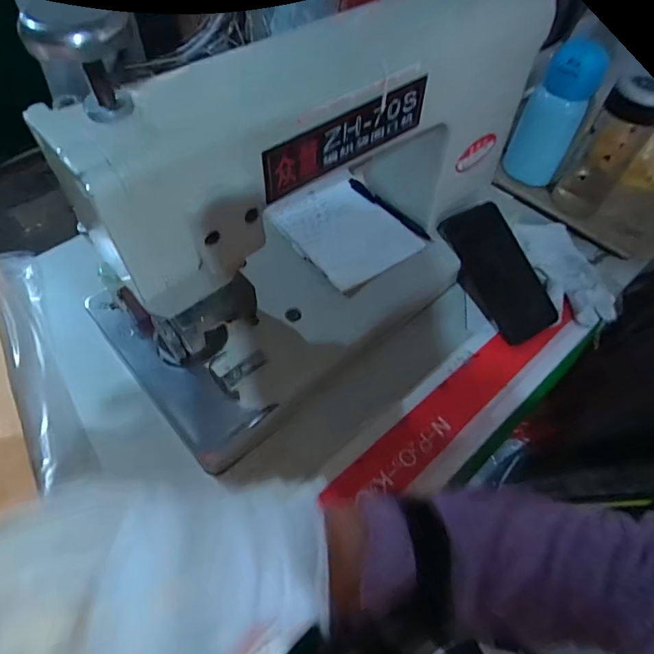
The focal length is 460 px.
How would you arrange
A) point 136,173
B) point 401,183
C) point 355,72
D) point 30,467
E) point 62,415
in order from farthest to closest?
point 401,183 > point 62,415 > point 30,467 > point 355,72 > point 136,173

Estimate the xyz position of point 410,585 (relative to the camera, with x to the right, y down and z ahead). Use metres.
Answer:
(0.044, 0.136, 0.240)

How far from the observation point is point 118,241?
0.272 metres

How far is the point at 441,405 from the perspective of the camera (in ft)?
1.606

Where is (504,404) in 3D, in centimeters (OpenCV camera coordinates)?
(19.2, 8.3, 49.2)

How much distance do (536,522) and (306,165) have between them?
281mm

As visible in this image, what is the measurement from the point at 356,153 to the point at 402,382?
0.243 metres

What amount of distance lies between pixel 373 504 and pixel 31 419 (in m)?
0.357

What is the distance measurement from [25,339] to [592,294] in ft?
2.207

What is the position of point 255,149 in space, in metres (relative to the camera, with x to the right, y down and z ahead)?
(-0.046, -0.115, 0.295)

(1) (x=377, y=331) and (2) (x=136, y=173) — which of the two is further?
(1) (x=377, y=331)

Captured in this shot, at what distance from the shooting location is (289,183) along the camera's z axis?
0.340 meters

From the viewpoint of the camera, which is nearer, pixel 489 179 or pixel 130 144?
pixel 130 144

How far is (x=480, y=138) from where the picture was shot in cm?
50.2

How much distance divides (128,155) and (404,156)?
359 mm

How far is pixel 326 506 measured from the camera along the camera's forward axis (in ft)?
1.359

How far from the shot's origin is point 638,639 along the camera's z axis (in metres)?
0.230

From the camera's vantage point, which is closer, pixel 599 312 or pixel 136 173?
pixel 136 173

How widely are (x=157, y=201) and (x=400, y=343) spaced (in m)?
0.314

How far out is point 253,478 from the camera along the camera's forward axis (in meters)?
0.436

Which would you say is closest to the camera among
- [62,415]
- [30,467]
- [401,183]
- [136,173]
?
[136,173]

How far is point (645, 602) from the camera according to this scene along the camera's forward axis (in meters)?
0.228

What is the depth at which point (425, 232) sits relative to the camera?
0.555 m
